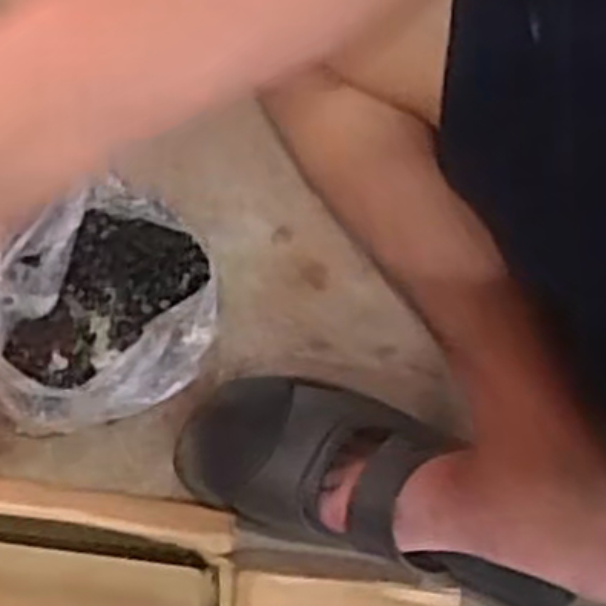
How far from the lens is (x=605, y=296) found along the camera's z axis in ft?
1.826

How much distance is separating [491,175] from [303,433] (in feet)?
0.812

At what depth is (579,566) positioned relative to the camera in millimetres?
666

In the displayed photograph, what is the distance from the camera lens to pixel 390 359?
80.3 centimetres

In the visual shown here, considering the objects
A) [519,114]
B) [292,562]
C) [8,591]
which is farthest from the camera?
[292,562]

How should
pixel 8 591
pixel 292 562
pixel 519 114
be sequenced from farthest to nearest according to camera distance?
pixel 292 562 → pixel 8 591 → pixel 519 114

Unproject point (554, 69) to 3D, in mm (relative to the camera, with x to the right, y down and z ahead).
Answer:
(113, -105, 525)

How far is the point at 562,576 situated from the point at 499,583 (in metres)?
0.058

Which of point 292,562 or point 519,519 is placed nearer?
point 519,519

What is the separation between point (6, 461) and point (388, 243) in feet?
1.084

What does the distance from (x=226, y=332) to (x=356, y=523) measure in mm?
167

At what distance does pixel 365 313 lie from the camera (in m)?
0.807

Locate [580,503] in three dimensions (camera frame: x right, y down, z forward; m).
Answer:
(0.155, 0.114, 0.651)

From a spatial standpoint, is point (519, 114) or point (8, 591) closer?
point (519, 114)

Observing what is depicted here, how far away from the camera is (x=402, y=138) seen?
21.03 inches

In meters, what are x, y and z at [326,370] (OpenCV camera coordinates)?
(0.015, 0.048, 0.792)

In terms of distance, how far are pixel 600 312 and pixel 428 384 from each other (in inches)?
11.00

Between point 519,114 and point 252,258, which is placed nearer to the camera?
point 519,114

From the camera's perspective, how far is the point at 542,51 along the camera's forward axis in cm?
52.0

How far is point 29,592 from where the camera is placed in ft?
2.165

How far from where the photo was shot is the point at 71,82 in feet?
1.199

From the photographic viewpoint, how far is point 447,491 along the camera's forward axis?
675 mm

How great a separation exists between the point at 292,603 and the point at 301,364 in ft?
0.696
